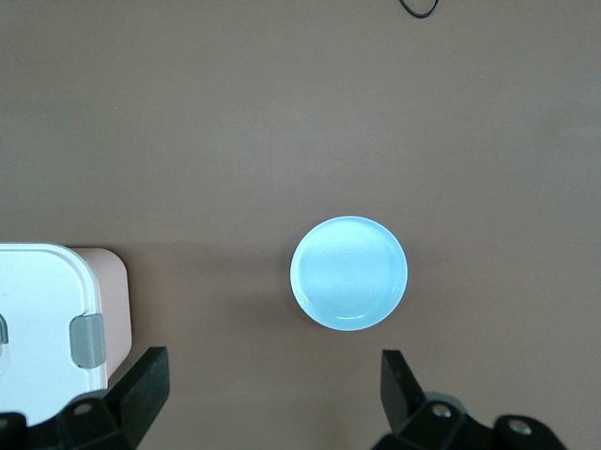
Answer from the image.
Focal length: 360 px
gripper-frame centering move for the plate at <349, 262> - 3.6 in right, 1.8 in down
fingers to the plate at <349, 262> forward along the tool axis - 16.5 in
